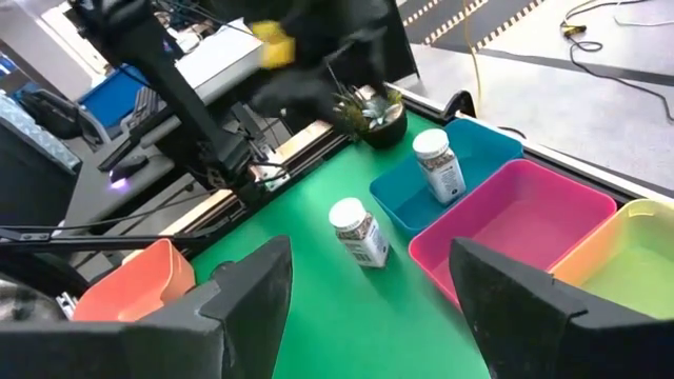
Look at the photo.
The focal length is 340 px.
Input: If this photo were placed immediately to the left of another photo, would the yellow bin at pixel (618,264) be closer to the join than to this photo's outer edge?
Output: Yes
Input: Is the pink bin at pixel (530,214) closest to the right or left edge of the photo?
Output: Right
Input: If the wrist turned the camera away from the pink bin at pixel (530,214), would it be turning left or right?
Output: Left
